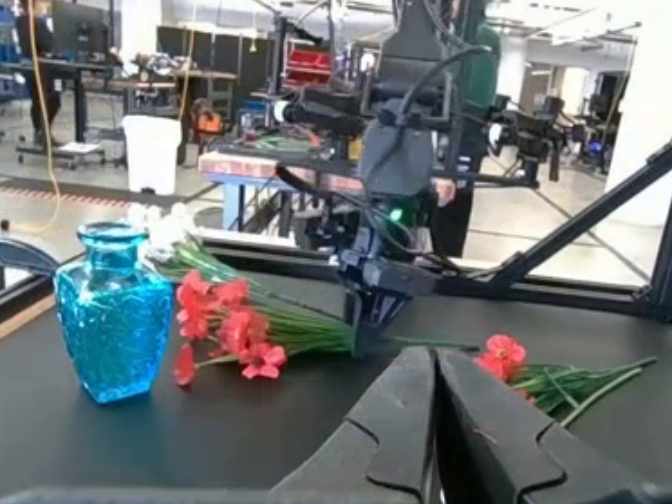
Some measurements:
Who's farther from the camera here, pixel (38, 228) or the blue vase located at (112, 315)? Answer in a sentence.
Of pixel (38, 228) and the blue vase located at (112, 315), the more remote from the camera is pixel (38, 228).
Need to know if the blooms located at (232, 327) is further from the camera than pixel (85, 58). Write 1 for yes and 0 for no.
0
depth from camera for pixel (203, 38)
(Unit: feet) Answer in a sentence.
The distance between the lens and pixel (203, 38) is 16.0 ft.
